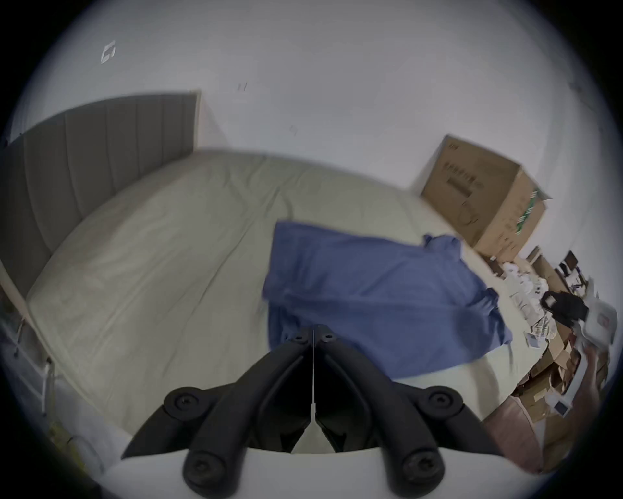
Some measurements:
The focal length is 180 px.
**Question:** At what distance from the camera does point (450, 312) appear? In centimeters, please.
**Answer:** 30.8 cm.

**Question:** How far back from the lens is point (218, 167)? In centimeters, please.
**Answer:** 61.9 cm.

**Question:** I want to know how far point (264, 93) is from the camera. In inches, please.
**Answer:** 28.4 in.

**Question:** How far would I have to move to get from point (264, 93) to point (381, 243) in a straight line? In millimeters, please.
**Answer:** 955 mm.

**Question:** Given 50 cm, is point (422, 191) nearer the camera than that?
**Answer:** No.

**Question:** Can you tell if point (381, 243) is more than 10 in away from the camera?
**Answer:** Yes.

